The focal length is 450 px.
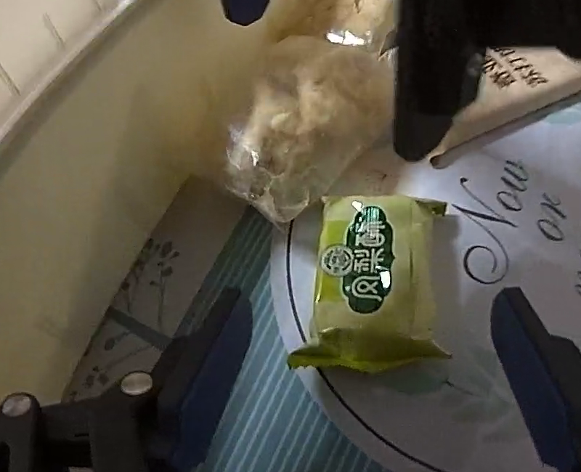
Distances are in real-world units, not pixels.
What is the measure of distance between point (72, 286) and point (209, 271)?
0.182ft

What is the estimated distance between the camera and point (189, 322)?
16.7cm

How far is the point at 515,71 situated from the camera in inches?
6.86

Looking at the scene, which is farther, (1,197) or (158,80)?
(158,80)

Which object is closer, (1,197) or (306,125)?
(1,197)

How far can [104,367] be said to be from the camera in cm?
16.6

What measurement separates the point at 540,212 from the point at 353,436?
0.108m

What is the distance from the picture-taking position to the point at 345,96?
162 mm

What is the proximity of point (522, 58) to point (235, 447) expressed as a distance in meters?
0.205

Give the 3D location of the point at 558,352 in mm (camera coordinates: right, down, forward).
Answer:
(54, 26, 78)

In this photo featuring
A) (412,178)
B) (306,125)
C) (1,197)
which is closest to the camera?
(1,197)

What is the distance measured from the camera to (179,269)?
18.1 centimetres

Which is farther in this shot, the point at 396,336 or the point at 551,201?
the point at 551,201

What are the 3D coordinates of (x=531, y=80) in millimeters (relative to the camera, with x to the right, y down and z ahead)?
(108, -69, 170)

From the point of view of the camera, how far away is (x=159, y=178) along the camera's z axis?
181mm

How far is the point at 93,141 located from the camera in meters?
0.140

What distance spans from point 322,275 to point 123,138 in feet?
0.285

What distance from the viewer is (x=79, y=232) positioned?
0.484 ft

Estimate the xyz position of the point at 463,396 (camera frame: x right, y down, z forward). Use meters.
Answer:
(0.052, 0.053, 0.128)

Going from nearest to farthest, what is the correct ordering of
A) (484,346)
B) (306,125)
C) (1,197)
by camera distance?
(1,197) < (484,346) < (306,125)

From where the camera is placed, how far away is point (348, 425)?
0.437ft

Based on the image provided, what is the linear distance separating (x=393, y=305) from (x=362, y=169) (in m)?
0.071

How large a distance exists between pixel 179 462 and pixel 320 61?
151mm
